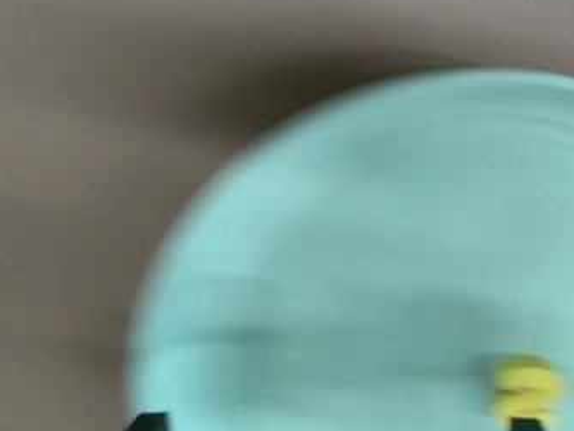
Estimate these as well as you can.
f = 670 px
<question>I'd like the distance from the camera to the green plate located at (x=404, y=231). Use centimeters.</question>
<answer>19.3 cm</answer>
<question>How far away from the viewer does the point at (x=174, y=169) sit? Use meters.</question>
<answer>0.203 m</answer>
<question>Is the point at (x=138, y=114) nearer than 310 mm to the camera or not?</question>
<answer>Yes</answer>
